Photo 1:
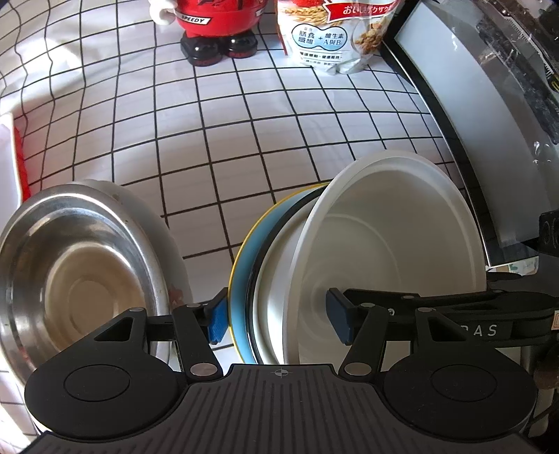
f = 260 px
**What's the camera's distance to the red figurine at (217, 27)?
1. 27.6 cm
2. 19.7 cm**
2

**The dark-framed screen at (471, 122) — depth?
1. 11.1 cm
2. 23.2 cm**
2

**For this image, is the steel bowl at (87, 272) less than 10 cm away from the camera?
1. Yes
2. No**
2

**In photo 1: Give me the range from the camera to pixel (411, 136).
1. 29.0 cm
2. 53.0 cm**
1

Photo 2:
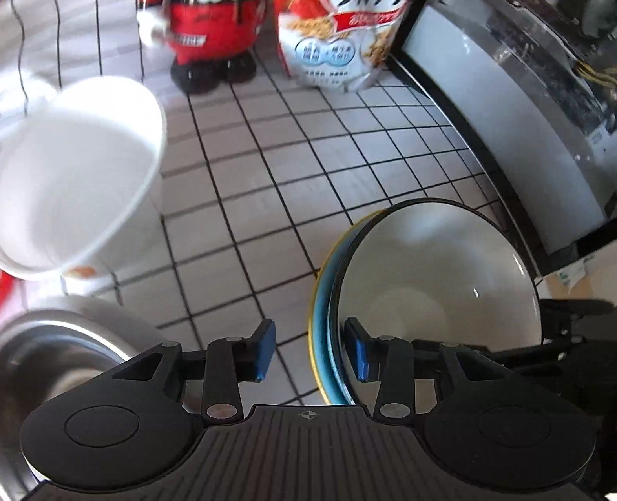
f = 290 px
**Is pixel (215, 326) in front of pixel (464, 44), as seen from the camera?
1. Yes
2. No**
1

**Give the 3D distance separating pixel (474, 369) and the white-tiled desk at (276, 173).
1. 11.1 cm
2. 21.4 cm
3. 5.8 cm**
2

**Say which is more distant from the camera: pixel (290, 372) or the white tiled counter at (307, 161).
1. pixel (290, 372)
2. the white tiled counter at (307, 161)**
2

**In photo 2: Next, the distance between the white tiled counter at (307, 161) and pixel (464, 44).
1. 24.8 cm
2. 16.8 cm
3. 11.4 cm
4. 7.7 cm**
1

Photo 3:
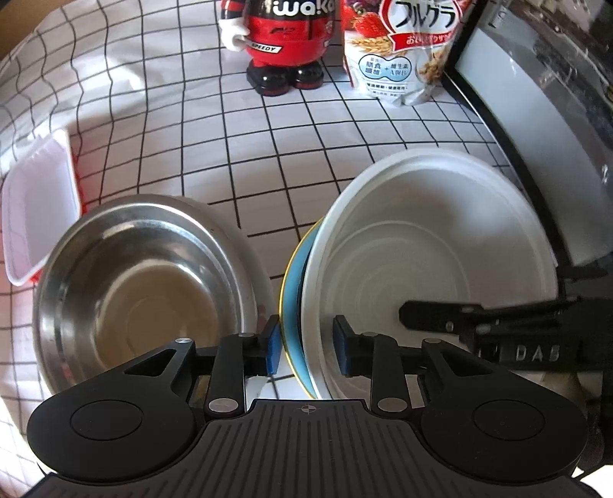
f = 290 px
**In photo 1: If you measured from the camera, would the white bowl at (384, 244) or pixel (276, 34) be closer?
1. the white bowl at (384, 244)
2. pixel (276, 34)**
1

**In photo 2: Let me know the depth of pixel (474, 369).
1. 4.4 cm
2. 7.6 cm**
2

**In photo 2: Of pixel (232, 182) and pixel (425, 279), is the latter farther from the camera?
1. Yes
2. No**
2

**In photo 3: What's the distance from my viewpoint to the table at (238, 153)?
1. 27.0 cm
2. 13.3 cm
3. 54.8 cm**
1

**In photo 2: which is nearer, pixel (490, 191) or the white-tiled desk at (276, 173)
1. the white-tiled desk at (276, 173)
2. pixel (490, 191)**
1

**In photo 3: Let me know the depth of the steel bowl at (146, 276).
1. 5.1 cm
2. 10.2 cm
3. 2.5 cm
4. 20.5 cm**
4

